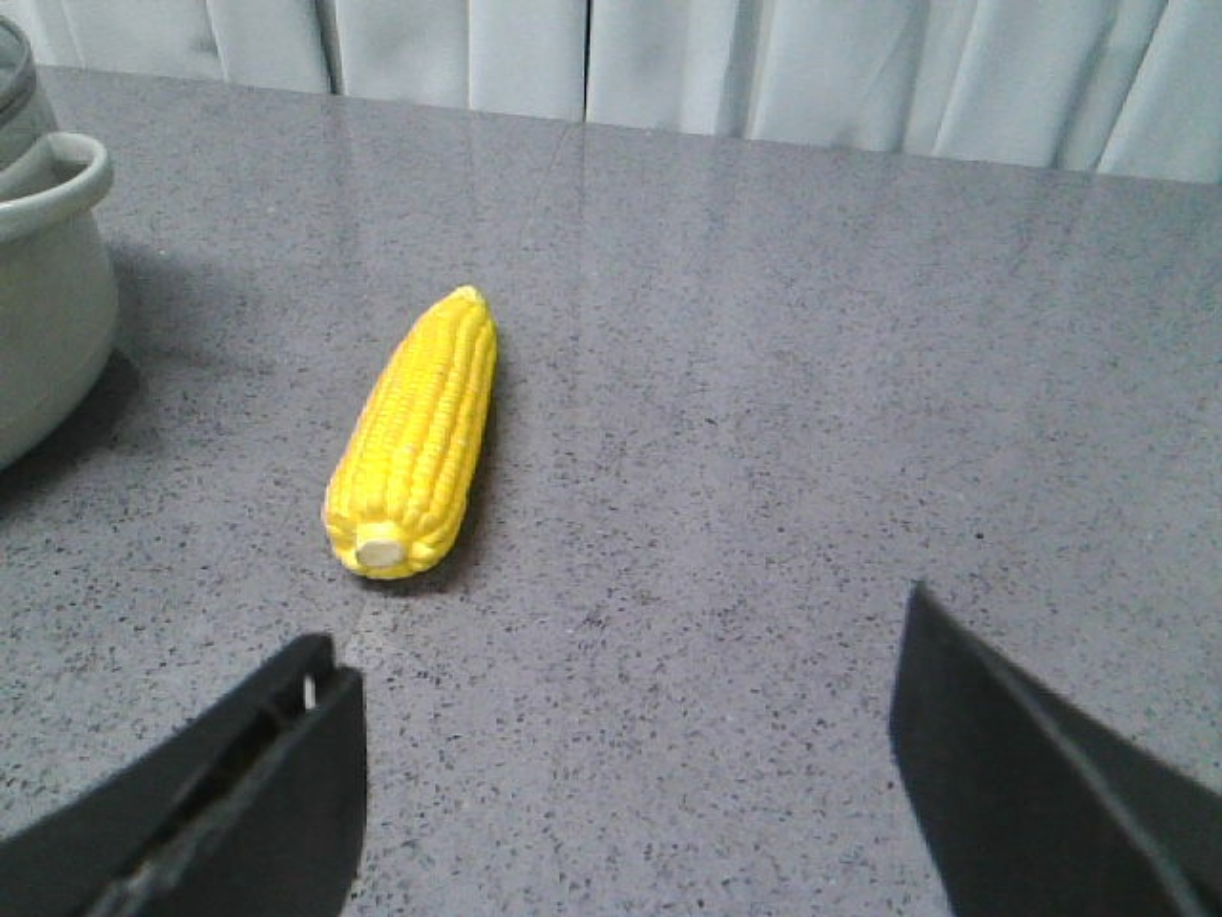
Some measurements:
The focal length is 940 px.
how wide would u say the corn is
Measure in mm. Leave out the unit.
48
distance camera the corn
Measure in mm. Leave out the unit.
326
